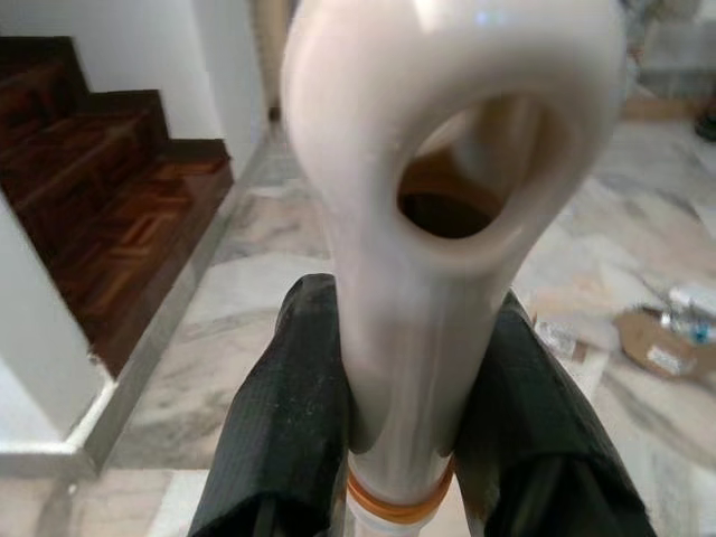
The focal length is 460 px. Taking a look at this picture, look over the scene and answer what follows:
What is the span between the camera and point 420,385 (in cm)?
6.3

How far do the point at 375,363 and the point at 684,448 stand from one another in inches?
41.36

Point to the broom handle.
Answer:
(431,223)

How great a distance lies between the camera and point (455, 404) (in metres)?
0.068

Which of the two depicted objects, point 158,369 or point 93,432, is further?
point 158,369

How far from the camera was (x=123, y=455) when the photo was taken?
2.925ft

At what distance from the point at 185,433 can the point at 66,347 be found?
0.283 meters

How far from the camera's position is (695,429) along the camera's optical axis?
88.2 cm

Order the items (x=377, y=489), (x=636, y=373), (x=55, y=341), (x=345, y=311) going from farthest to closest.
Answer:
(x=636, y=373), (x=55, y=341), (x=377, y=489), (x=345, y=311)

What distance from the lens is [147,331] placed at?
102.8cm

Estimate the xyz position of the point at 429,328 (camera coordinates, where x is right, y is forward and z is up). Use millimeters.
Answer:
(8, 57, -8)

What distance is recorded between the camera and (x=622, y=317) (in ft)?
3.605

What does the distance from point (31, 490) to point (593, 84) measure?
111.2 centimetres

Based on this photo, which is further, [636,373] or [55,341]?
[636,373]

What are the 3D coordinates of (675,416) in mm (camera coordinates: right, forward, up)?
(621, 904, -298)

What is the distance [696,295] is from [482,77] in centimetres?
134.5

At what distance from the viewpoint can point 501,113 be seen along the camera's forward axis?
56 millimetres

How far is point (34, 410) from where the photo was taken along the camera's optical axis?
0.761 metres
